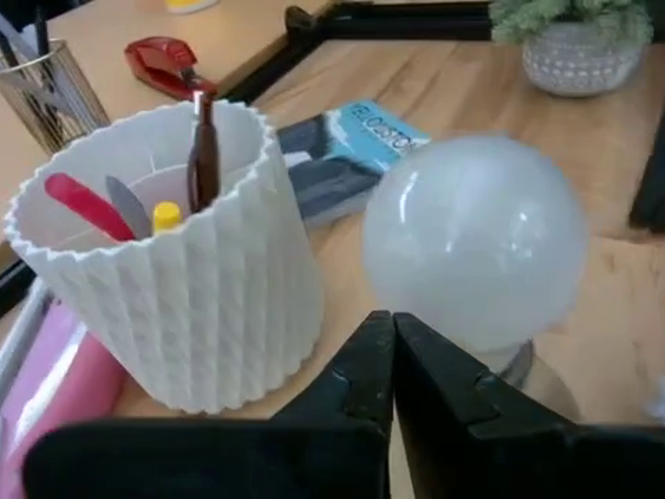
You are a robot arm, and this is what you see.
Input: From where this photo was taken, how far away is the spot at 31,86 (millimetres)? Just the number.
Output: 438
Input: checking depth order, the spot at 581,374 or the spot at 358,160 nearer the camera?
Output: spot at 581,374
Input: In terms of distance from the camera, does the spot at 309,164 exceed the spot at 218,259? Yes or no?
Output: Yes.
Input: Distance from the spot at 243,254 to the spot at 581,374 (millimetres)? Just the number.
Output: 171
Input: Between the spot at 58,246 and the spot at 309,164, what's the distance (millimetres)? Just the number.
Output: 221
Input: What's the distance to the spot at 58,246 from the camera position (millimetres)? Just the number.
Output: 195
Input: From where this photo was taken, how far away is the spot at 243,254 (millimetres)? Just the number.
Output: 177
Input: Please determine how far apart the spot at 358,160 and the spot at 31,86 are. (Unit: millimetres) Just the number.
Output: 334
